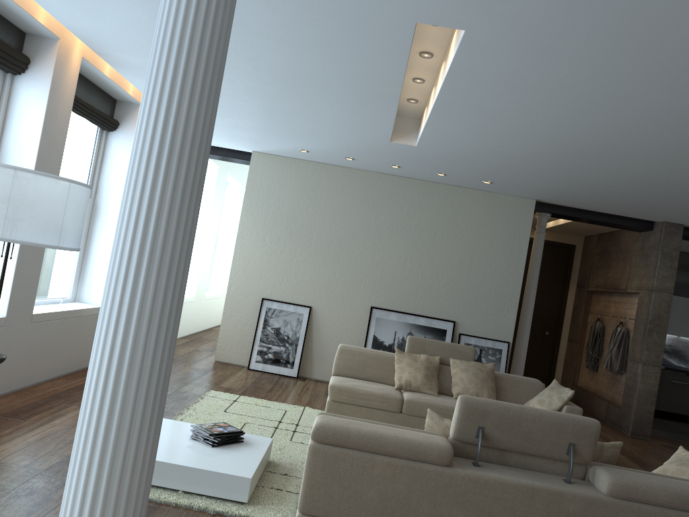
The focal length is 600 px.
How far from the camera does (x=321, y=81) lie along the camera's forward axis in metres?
4.83

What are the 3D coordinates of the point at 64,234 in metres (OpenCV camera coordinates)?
(-1.45, -0.12, 3.10)

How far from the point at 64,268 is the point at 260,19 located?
3886mm

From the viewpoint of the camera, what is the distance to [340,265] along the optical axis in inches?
328

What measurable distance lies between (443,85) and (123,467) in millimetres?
3792

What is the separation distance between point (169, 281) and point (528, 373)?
10820mm

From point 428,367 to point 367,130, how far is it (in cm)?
263

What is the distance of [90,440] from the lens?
1233 mm

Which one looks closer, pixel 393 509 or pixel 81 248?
pixel 393 509

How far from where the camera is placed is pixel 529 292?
866cm

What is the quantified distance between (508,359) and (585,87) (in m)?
4.99

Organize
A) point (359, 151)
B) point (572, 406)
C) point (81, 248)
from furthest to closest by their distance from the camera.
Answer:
point (359, 151) > point (81, 248) > point (572, 406)

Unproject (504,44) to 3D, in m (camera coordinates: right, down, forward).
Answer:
(0.95, -1.27, 3.54)

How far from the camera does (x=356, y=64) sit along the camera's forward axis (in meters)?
4.30

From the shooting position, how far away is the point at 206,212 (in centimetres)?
1047

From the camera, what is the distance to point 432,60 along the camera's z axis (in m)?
4.75

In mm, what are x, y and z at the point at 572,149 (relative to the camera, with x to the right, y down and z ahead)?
(2095, -1006, 5489)

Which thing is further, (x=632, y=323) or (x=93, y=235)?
(x=632, y=323)

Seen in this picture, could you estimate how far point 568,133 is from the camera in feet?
16.6

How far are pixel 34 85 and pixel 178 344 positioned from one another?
5.13 metres

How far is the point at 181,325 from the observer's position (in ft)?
32.4

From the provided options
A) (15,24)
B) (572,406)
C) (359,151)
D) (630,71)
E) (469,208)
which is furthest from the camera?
(469,208)

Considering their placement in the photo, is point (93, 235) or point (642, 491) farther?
point (93, 235)
